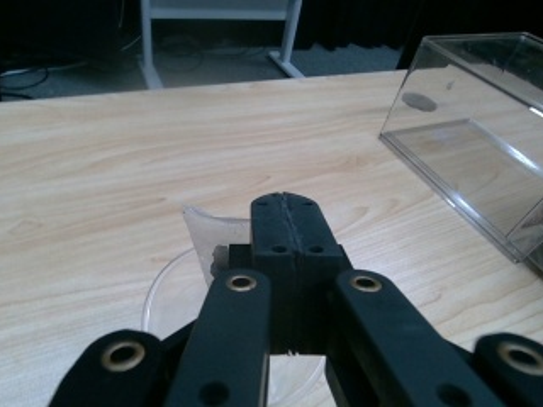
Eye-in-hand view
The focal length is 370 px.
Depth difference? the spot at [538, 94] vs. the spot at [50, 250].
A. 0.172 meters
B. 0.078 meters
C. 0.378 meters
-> A. 0.172 meters
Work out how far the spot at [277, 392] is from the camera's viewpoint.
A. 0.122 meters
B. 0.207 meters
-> B. 0.207 meters
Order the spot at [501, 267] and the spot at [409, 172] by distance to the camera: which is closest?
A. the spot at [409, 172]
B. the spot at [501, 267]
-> B. the spot at [501, 267]
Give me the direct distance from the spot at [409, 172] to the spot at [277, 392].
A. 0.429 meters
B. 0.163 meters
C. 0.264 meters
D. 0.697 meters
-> C. 0.264 meters
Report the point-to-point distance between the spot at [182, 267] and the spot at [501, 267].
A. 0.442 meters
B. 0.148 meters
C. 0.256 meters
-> C. 0.256 meters
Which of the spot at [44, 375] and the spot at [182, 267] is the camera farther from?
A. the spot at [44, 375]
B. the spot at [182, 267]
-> B. the spot at [182, 267]
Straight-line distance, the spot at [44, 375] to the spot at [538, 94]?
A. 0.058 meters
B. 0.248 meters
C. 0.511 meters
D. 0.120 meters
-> C. 0.511 meters
